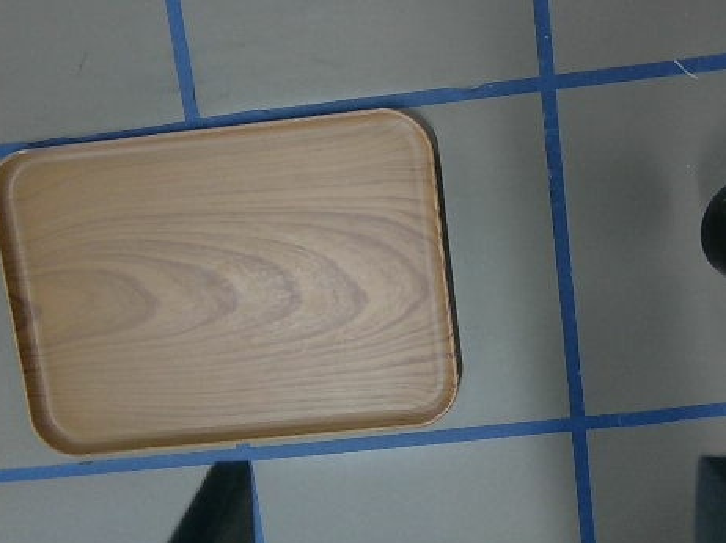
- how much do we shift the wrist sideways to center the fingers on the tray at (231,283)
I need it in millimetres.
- Left: 143 mm
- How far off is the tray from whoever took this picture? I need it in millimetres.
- ~516 mm
